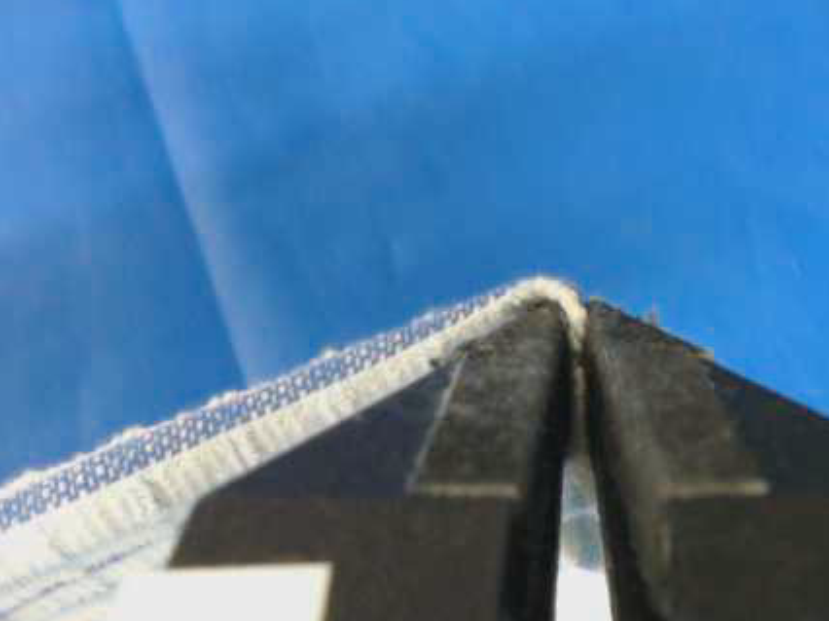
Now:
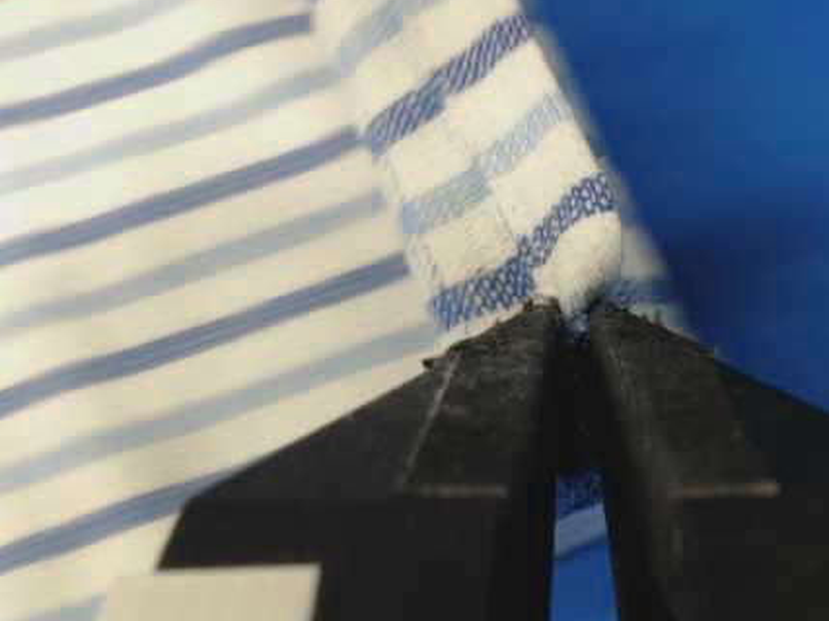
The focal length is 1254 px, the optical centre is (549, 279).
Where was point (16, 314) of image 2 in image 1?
out of view
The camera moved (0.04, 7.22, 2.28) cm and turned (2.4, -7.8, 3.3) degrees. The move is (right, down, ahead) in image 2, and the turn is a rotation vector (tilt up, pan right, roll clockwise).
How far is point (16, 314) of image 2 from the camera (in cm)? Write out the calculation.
Same point in image 1: out of view, so can't triangulate
Depth ≈ 22.9 cm
